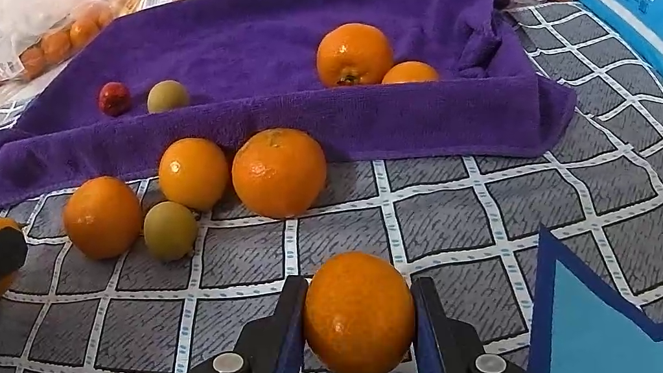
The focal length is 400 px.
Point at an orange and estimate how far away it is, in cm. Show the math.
Position in the image: (357, 320)
Edges: (303, 315), (414, 315)
Span in pixels = 414 - 303 = 111 px
True span: about 2.9 cm
Distance = focal length * true span / span in pixels = 400 * 2.9 / 111 = 10.5 cm
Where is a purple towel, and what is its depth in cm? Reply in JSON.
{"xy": [242, 48], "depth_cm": 29.3}
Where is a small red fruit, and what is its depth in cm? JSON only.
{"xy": [116, 100], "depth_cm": 23.6}
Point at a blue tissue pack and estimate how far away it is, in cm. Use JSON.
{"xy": [656, 15], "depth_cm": 21.0}
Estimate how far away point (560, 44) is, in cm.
26.1
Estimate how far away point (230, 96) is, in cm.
24.4
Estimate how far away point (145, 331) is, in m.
0.13
